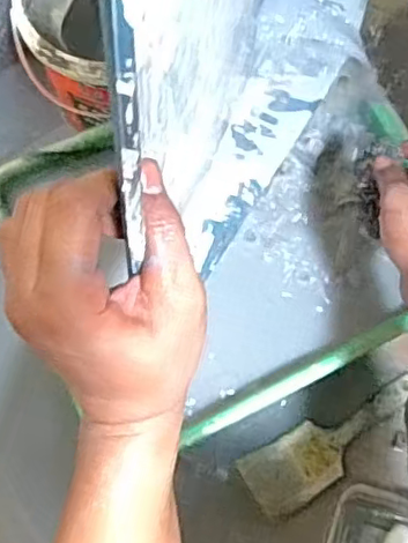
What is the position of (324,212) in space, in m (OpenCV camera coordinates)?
(0.118, -0.059, 0.658)

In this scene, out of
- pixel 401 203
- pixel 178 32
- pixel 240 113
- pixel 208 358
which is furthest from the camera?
pixel 208 358

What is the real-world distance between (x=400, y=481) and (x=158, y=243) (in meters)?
0.475

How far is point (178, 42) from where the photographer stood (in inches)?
12.51

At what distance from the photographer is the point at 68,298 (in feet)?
0.983

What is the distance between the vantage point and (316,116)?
2.211ft

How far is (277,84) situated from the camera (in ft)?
1.778

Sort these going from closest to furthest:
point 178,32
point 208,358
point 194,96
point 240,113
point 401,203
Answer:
point 178,32 < point 194,96 < point 401,203 < point 240,113 < point 208,358

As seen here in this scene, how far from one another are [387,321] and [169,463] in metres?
0.316

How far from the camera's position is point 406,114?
2.550 ft

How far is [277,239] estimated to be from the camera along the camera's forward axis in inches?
25.79

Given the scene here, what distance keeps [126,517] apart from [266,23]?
0.402 metres

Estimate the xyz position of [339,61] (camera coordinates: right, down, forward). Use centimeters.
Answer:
(11.6, -17.9, 56.8)

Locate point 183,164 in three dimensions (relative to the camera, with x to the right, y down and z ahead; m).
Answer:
(-0.011, -0.062, 0.392)

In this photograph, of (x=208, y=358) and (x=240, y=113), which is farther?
(x=208, y=358)

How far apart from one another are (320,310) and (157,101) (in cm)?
36.4

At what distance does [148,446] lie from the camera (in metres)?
0.345

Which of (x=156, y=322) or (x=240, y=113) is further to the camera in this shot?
(x=240, y=113)

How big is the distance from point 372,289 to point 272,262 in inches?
3.84

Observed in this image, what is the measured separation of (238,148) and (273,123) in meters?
0.043

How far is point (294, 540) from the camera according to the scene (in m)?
0.673

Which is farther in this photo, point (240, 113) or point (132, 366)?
point (240, 113)

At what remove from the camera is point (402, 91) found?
78.3 cm
